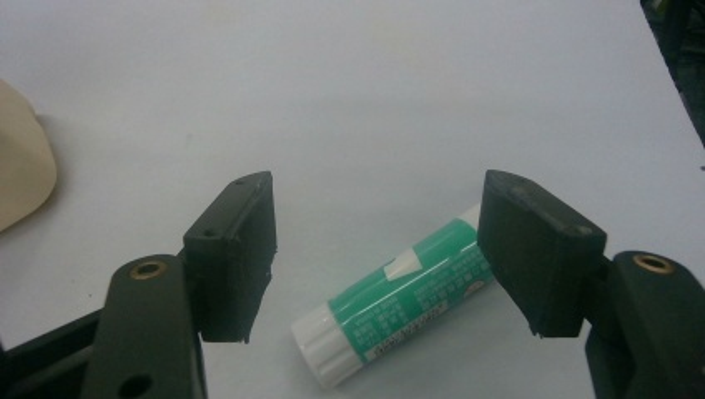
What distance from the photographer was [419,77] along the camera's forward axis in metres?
0.20

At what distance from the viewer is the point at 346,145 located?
0.18 meters

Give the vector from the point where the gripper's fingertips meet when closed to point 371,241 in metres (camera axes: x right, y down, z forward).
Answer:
(0.000, 0.012, 0.044)

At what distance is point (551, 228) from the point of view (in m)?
0.07

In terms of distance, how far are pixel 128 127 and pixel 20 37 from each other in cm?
11.7

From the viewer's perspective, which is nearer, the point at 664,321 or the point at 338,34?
the point at 664,321

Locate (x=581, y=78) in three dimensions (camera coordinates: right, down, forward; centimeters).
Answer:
(12.0, -6.3, 18.8)

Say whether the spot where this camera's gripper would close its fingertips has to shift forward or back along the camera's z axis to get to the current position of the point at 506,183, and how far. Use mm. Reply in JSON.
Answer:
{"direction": "back", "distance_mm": 21}

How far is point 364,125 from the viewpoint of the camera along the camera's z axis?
0.18m

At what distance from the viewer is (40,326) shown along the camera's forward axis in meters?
0.15

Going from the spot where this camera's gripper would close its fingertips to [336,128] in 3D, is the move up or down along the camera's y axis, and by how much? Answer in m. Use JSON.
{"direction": "up", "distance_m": 0.042}

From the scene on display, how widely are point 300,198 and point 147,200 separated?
0.243 ft

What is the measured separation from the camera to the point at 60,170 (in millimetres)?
182

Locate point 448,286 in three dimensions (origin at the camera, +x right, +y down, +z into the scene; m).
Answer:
(0.033, 0.030, 0.125)

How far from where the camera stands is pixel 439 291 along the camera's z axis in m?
0.12

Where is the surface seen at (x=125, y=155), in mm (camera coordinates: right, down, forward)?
(-116, -22, 184)

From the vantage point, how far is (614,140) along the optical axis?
0.17 m

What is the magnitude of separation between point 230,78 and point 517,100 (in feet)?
0.51

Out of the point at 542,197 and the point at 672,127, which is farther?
the point at 672,127

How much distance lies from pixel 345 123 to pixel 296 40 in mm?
68

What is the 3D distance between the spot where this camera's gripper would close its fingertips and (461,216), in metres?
0.04

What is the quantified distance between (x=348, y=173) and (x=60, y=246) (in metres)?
0.14

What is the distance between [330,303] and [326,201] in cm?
5.3

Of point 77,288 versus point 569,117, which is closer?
point 77,288

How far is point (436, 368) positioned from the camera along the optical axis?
0.13 metres

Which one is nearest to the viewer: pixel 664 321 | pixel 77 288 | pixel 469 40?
pixel 664 321

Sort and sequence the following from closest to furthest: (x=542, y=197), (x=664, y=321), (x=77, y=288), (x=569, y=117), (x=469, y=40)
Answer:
1. (x=664, y=321)
2. (x=542, y=197)
3. (x=77, y=288)
4. (x=569, y=117)
5. (x=469, y=40)
